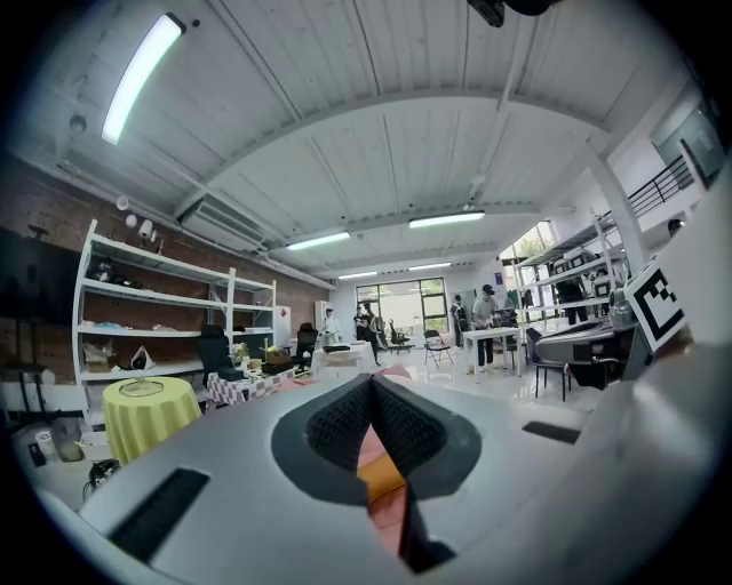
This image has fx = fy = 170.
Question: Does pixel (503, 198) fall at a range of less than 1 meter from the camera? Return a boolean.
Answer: False

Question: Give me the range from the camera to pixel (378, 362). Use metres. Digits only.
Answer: 4.17

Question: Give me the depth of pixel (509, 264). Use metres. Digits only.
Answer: 4.74

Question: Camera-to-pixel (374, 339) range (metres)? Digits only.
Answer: 4.09

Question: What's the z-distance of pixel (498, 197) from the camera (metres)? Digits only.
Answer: 2.31

